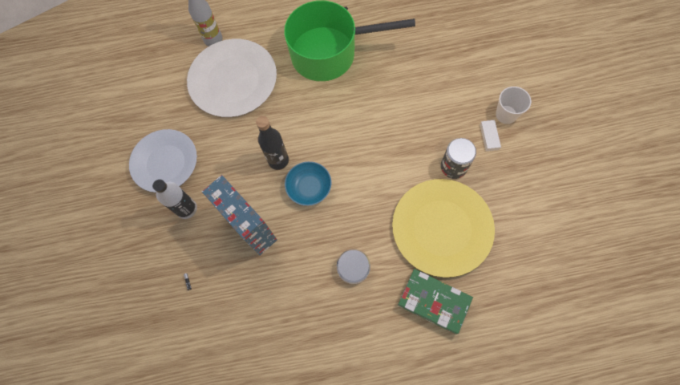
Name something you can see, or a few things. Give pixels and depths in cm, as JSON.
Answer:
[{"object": "block", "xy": [490, 135], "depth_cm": 129.6}, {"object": "bottle", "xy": [175, 199], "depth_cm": 115.1}, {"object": "can", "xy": [458, 158], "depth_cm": 118.0}, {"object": "plate", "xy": [231, 78], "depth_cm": 140.9}]

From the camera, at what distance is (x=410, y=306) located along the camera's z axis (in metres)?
1.138

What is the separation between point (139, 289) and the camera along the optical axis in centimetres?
121.5

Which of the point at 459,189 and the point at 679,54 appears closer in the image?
the point at 459,189

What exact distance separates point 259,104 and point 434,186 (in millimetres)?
549

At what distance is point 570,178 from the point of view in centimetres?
126.6

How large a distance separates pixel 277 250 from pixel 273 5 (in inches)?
31.28

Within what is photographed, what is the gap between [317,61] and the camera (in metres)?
1.297

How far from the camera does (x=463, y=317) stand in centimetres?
112.5

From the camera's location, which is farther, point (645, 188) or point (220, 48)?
point (220, 48)

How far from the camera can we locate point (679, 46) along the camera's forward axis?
1386mm

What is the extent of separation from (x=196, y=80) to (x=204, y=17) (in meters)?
0.182

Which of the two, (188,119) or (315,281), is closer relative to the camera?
(315,281)

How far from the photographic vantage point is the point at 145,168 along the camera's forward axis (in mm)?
1322

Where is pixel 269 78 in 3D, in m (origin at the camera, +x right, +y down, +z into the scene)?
(-0.208, -0.338, 1.390)

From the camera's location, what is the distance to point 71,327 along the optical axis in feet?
3.906

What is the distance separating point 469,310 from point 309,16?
945 mm

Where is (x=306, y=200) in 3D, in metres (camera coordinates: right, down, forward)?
(-0.090, 0.023, 1.265)
